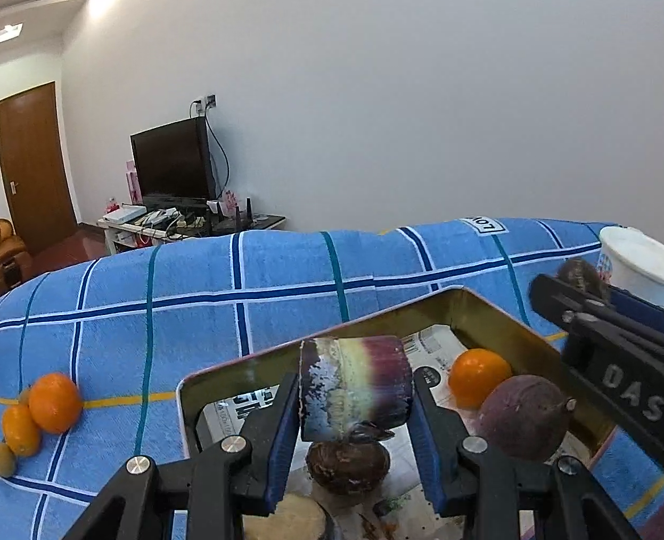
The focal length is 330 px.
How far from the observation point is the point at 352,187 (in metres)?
1.300

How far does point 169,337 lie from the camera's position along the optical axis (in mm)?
224

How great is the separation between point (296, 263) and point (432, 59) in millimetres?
1045

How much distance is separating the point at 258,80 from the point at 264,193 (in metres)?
0.555

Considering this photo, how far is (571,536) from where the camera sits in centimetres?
3.5

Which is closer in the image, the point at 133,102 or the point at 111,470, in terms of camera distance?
the point at 111,470

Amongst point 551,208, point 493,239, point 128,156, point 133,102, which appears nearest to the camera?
point 493,239

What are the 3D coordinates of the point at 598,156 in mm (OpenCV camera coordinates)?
(841, -389, 744)

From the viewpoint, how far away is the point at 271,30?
1.156 metres

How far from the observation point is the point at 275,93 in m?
1.291

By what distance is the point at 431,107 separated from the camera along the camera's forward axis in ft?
3.295

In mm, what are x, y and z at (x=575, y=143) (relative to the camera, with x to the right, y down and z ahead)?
(767, -428, 778)

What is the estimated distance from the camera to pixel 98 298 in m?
0.233

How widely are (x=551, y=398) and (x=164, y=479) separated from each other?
0.158 m

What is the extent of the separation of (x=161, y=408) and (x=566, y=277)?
0.246 meters

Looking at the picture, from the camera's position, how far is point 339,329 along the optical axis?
0.190m

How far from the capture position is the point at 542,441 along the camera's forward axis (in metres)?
0.111

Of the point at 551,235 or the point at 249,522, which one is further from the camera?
the point at 551,235

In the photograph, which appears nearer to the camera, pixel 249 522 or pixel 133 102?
pixel 249 522

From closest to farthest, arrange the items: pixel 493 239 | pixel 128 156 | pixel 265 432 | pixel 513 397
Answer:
1. pixel 265 432
2. pixel 513 397
3. pixel 493 239
4. pixel 128 156

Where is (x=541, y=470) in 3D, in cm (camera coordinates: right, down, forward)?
(5.4, 5.1, 5.9)

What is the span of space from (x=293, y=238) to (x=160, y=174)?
1.848 metres

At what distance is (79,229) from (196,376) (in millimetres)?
4620
